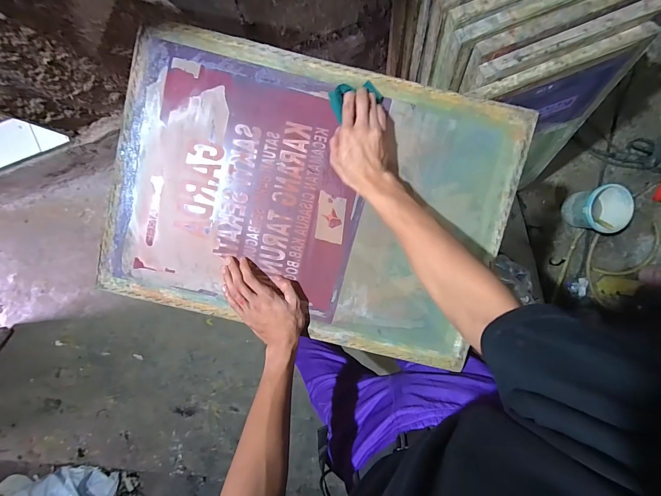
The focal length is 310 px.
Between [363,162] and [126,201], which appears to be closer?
[363,162]

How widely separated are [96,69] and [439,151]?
3.049 feet

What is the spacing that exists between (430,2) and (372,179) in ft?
1.775

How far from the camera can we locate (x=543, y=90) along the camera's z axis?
0.721 m

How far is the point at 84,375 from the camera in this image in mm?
1447

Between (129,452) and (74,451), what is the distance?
30.1 cm

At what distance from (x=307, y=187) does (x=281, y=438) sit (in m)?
0.369

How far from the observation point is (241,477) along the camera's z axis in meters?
0.355

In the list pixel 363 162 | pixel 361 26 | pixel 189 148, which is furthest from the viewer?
pixel 361 26

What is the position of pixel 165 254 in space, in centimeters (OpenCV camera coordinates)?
(-28.3, 1.2, 52.5)

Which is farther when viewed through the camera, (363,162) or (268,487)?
(363,162)

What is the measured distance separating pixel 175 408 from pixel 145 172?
1.353m

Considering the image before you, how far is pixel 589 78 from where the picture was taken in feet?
2.432

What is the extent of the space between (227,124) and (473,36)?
0.576 m

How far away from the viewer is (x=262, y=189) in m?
0.510

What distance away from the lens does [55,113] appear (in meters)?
0.937

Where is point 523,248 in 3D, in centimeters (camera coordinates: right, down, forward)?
(85.1, 0.3, 134.4)

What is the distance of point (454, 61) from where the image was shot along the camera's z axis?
717 mm

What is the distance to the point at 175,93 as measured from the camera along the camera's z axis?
49.4 centimetres

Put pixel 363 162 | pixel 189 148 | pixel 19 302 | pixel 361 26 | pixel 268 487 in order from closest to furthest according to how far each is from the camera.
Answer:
pixel 268 487 → pixel 363 162 → pixel 189 148 → pixel 361 26 → pixel 19 302

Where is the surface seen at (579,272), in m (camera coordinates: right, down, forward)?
(1.140, 0.111, 1.397)

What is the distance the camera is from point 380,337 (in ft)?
1.758

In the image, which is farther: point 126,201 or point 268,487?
point 126,201
